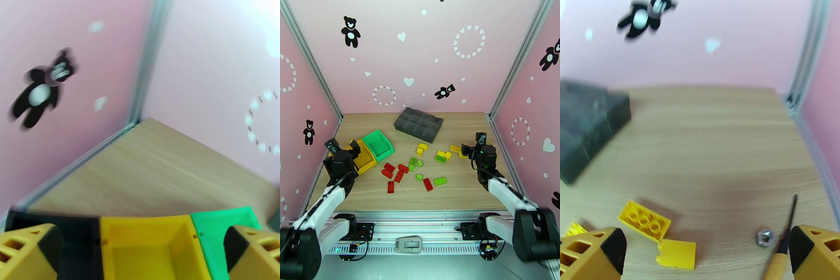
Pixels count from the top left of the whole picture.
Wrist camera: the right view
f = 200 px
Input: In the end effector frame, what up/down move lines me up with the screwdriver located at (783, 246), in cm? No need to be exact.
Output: 13 centimetres down.
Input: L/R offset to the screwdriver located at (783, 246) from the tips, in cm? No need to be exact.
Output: 10 centimetres to the right.
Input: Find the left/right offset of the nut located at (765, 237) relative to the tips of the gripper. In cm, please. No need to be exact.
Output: 8 centimetres to the right.
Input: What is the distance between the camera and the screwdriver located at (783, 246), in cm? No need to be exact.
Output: Approx. 21 centimetres.
